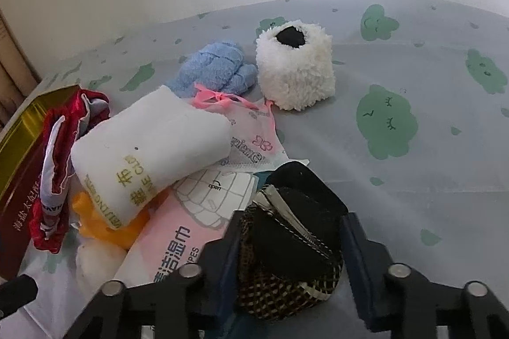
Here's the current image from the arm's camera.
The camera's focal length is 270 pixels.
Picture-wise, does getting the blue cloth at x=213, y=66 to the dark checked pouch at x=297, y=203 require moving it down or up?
down

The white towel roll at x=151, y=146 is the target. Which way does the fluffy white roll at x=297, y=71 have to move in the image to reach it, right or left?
left

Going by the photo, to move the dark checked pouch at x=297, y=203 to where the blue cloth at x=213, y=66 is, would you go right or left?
left

